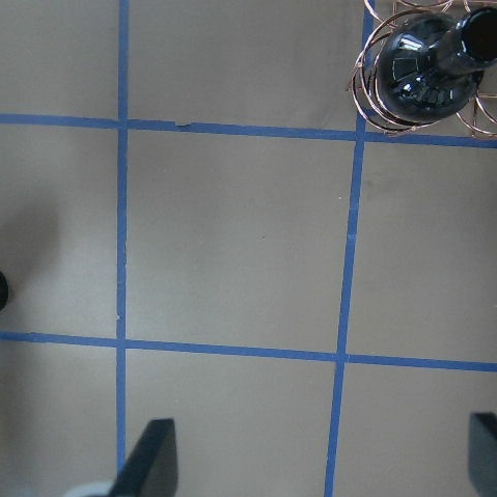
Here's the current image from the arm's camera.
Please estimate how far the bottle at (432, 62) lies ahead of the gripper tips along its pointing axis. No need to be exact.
0.14 meters

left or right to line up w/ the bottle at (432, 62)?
right

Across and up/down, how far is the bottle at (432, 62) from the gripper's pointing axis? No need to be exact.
right 0.08 meters, up 0.16 meters

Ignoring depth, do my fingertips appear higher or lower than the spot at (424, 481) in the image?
higher

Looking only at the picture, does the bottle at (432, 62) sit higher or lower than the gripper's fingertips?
higher

